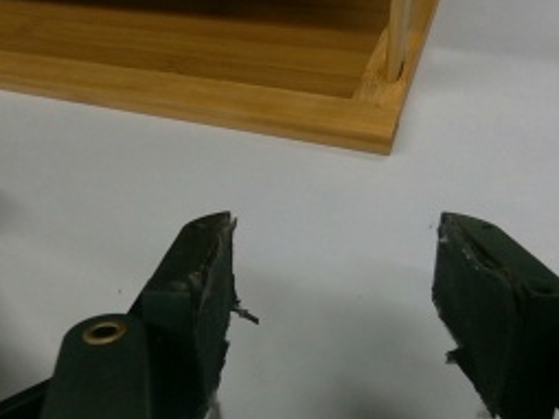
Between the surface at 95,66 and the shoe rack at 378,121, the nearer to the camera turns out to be the shoe rack at 378,121.
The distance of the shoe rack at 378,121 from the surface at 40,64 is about 6.7 inches.
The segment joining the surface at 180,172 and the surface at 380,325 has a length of 3.9 inches.
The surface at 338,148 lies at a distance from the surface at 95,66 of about 5.0 inches.
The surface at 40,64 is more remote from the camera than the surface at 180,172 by 1.9 inches.
